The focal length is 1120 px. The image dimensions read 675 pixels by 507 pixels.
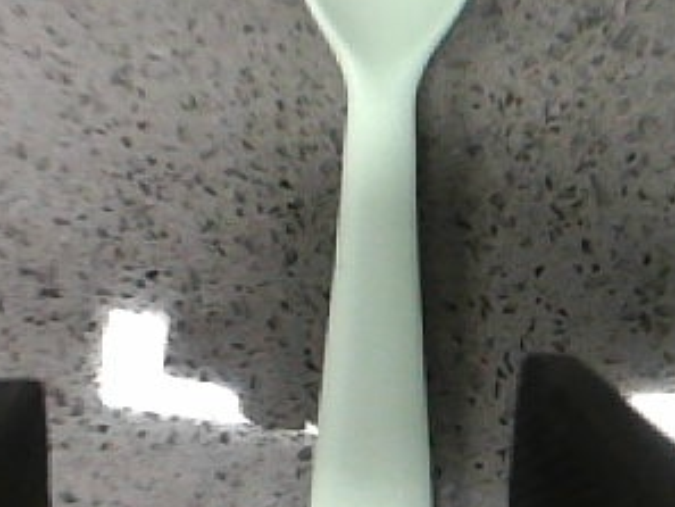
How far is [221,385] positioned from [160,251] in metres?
0.027

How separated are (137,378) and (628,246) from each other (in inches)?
3.56

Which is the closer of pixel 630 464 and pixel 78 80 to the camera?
pixel 630 464

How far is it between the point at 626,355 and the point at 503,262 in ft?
0.084

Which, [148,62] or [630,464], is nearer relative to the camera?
[630,464]

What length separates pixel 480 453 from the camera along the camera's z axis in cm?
20.3

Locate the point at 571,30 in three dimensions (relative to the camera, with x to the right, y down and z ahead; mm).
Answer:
(41, -39, 198)

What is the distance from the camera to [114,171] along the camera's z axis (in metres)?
0.206

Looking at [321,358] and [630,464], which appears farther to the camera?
[321,358]

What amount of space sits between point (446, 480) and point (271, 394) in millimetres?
34

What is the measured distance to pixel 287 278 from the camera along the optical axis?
205mm

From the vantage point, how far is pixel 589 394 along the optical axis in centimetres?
11.3

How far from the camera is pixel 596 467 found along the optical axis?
0.324 feet

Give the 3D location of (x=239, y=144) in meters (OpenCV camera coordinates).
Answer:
(-0.018, -0.020, 0.205)

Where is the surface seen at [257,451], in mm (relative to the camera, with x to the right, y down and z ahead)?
(-14, 36, 206)

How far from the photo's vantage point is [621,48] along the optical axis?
19.7cm

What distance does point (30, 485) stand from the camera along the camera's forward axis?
10.8 cm

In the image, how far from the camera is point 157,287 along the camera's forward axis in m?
0.207

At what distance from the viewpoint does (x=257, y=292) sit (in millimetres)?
205

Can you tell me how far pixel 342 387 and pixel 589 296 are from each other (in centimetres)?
4.6

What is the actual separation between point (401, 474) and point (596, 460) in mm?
94
